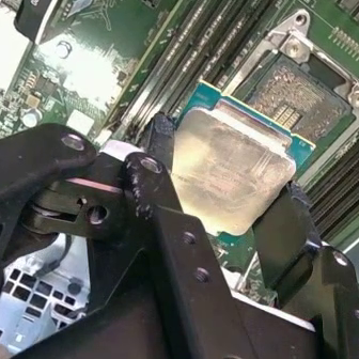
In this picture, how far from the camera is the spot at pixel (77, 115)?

9.8 in

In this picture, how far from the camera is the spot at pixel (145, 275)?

3.4 in

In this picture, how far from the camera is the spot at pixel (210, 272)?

3.1 in

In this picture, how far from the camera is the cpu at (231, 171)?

5.6 in

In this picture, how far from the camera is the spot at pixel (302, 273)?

4.6 in

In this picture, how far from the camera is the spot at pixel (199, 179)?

5.8 in

